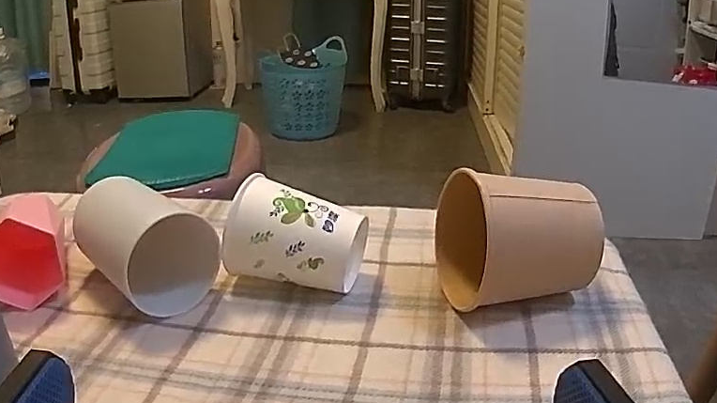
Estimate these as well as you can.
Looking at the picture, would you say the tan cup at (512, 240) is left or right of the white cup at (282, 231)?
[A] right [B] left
[A] right
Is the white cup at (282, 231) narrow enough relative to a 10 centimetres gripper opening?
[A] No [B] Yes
[B] Yes
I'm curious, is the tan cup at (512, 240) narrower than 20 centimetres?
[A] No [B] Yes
[B] Yes
